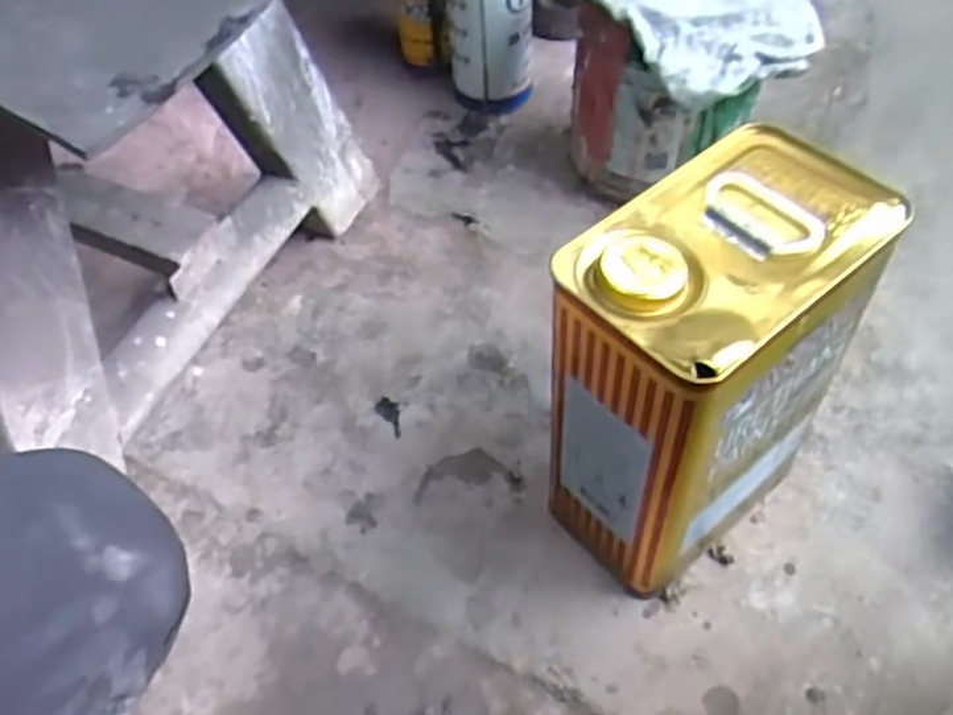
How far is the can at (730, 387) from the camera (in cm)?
50.8
